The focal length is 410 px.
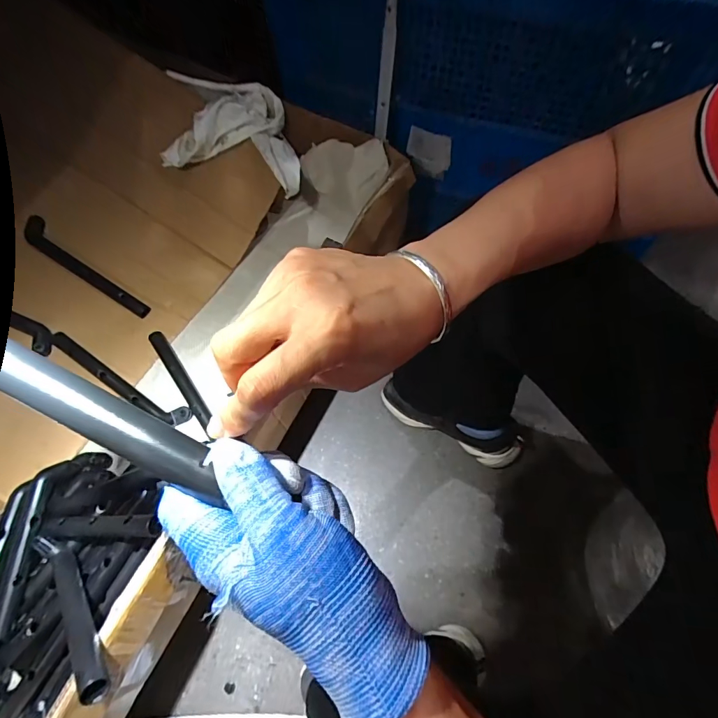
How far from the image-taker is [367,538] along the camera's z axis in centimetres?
70.2

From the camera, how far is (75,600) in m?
0.44

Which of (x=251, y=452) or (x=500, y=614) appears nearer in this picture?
(x=251, y=452)

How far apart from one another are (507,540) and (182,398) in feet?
1.89

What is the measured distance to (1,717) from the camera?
456 mm

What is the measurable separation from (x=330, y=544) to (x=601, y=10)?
29.63 inches

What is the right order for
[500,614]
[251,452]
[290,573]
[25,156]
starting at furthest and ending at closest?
[25,156] → [500,614] → [251,452] → [290,573]

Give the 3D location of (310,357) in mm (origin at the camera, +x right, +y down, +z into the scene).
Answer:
(-20, -1, 168)

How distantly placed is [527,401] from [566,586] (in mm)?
310

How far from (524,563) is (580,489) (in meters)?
0.15

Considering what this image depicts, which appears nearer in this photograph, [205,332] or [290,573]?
[290,573]

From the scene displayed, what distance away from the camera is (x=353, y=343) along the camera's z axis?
176 millimetres

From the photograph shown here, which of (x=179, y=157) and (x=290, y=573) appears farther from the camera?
(x=179, y=157)

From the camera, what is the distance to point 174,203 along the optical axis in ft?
2.51

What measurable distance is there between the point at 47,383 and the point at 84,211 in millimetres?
704

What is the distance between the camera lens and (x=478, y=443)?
0.70 m

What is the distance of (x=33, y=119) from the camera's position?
69.3cm

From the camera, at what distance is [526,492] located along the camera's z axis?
0.71 metres

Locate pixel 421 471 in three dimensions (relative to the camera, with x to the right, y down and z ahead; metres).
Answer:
(0.115, 0.207, 0.755)

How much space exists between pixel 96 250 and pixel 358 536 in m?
0.69

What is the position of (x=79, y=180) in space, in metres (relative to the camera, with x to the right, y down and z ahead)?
(-0.504, -0.321, 0.738)

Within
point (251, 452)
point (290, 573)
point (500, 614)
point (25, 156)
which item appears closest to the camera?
point (290, 573)

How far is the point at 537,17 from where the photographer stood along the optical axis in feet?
2.00
